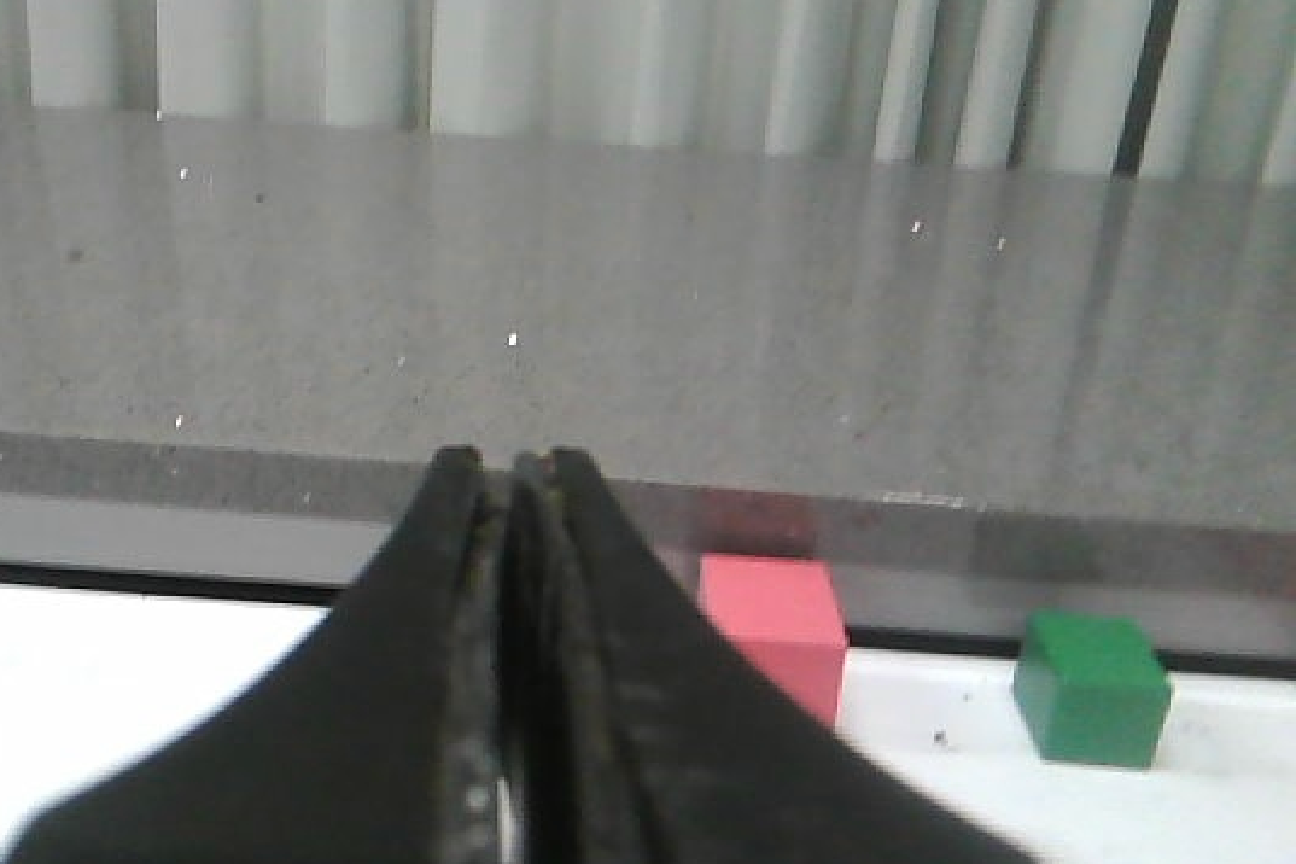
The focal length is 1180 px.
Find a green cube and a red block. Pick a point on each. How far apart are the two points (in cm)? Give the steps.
Green cube: at (1089, 686), depth ≈ 53.1 cm
Red block: at (773, 606), depth ≈ 55.2 cm
Offset across the image ≈ 13.9 cm
Depth offset = 55.2 - 53.1 = 2.1 cm
Total distance = sqrt(offset across the image^2 + depth offset^2) = sqrt(13.9^2 + 2.1^2) = 14.1 cm
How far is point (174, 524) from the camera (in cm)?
62.4
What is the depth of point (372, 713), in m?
0.07
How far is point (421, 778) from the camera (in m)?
0.06
